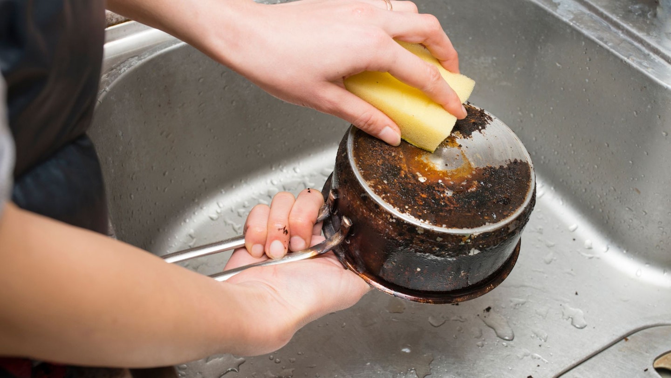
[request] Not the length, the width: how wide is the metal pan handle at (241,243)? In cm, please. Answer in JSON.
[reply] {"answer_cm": 2.7}
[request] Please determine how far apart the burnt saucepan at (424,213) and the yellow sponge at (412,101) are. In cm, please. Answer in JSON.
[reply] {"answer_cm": 8.7}
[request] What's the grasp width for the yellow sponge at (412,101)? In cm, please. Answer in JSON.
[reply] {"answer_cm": 6.1}
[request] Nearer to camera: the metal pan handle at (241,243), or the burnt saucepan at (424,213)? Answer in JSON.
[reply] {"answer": "burnt saucepan"}
